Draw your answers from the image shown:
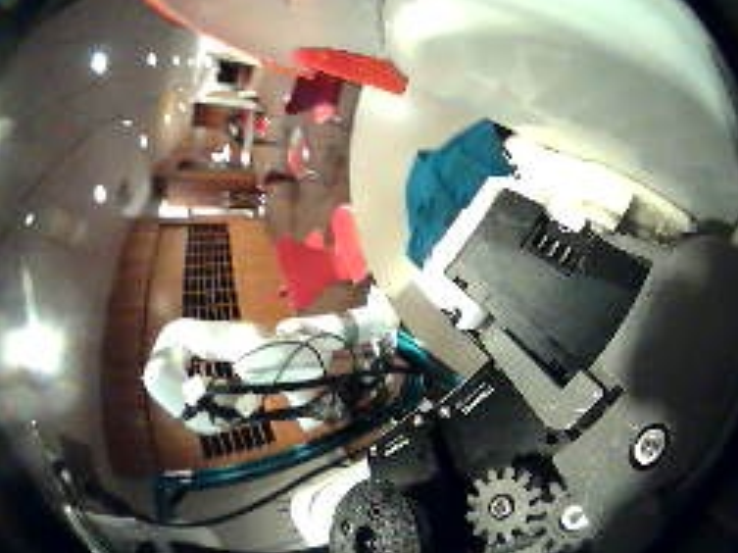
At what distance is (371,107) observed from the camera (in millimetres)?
540

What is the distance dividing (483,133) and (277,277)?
12.823 feet

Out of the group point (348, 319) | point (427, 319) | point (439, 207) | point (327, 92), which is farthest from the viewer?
point (327, 92)

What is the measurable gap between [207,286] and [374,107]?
12.181 feet

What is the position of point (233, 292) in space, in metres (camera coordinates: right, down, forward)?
(-2.141, 0.298, 3.268)

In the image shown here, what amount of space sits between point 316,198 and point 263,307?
1.923 m

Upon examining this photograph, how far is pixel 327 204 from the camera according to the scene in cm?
231.8

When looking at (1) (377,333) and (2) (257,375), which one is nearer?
(2) (257,375)

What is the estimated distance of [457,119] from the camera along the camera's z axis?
0.351m

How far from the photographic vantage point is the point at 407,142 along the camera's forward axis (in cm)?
45.8

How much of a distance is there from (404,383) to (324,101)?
1.672 meters

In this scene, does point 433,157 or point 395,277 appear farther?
point 395,277

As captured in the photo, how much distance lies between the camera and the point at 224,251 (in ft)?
11.928

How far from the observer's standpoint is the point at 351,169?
646 millimetres

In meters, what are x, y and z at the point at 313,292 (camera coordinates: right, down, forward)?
(-0.315, 0.095, 1.262)

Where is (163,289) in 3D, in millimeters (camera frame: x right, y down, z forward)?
(-3155, 296, 2698)

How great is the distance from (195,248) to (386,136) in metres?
4.283

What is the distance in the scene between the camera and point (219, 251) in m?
3.579

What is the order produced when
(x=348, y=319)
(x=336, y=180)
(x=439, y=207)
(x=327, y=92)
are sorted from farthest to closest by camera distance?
(x=336, y=180) > (x=327, y=92) > (x=348, y=319) > (x=439, y=207)

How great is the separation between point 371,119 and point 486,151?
1.269 ft

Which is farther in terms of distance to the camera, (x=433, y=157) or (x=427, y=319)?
(x=427, y=319)

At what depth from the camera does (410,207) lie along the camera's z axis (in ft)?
1.445

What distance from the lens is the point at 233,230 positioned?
403.8 cm
